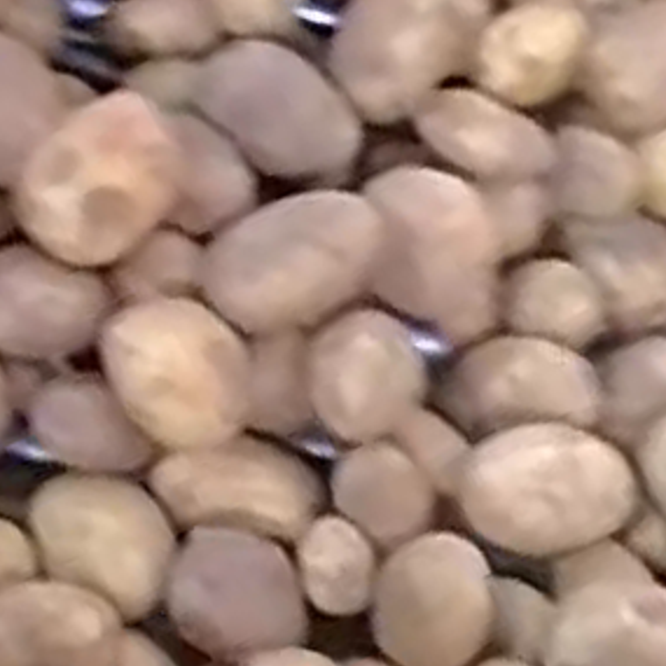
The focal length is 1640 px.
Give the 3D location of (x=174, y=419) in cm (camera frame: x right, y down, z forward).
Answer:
(-5.2, 2.8, 53.9)

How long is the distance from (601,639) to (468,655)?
1.74 inches

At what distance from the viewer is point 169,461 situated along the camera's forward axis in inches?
21.61

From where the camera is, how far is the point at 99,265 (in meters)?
0.56

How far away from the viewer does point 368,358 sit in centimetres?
54.9

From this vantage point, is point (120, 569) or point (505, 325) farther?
point (505, 325)

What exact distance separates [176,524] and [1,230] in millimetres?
116

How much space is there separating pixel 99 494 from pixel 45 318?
0.06 metres

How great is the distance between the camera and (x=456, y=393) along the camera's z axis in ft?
1.92

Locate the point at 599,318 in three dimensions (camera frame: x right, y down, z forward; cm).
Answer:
(9.7, -0.5, 60.2)

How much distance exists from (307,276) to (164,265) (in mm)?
55

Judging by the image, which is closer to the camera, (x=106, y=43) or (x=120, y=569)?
(x=120, y=569)

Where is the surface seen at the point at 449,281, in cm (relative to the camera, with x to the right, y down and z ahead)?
(4.1, -1.8, 58.2)

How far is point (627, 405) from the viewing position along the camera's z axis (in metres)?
0.60

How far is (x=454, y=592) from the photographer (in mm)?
535

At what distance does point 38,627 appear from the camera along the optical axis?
0.50 meters

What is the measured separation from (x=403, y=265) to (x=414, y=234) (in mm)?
12

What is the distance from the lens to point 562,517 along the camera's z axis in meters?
0.55

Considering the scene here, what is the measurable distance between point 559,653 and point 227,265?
0.17 m

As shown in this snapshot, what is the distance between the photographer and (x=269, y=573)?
0.53m
